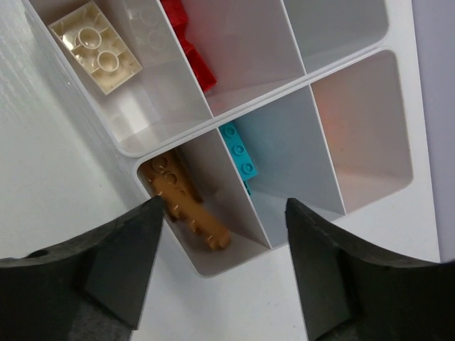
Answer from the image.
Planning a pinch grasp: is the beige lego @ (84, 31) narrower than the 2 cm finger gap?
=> No.
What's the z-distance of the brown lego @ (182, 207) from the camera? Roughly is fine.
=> 20 cm.
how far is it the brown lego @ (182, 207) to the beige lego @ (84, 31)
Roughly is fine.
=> 13 cm.
